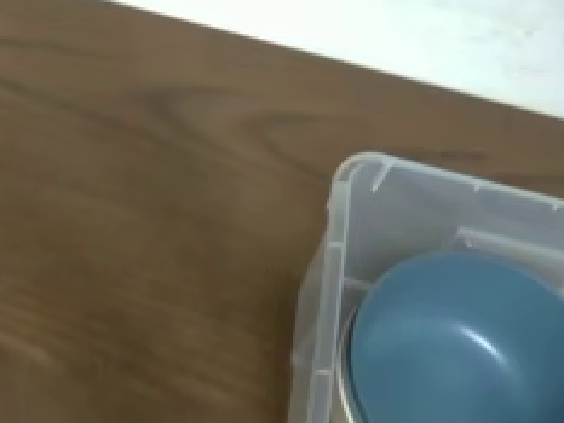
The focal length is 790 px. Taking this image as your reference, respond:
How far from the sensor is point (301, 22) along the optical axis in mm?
713

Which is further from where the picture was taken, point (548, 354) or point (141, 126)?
point (141, 126)

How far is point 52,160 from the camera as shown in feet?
1.978

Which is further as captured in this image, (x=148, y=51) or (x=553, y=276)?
(x=148, y=51)

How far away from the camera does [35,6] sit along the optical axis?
2.239 feet

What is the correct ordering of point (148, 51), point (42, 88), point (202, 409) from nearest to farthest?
point (202, 409), point (42, 88), point (148, 51)

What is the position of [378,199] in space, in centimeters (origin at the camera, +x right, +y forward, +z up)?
(5.8, 52.6, 0.7)

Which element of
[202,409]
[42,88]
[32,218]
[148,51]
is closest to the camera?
[202,409]

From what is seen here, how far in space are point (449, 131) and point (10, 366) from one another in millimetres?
433

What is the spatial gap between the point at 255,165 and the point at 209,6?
6.26 inches

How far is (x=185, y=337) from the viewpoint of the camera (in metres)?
0.557

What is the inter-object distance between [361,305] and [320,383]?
73mm

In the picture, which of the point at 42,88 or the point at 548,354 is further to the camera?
the point at 42,88

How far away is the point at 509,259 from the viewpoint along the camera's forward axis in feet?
1.852

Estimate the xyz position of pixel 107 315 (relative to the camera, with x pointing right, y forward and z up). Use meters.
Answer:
(-0.124, 0.548, -0.074)

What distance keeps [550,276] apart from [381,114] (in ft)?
0.722

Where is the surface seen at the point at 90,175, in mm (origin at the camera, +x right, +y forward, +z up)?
(-151, 607, 29)

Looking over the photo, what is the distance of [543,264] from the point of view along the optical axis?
56.8cm

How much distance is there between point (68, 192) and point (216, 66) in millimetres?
190

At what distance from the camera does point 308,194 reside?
2.155 feet

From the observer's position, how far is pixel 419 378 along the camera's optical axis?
0.550 meters

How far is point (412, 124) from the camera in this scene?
2.389ft

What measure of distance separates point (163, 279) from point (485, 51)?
1.138 feet
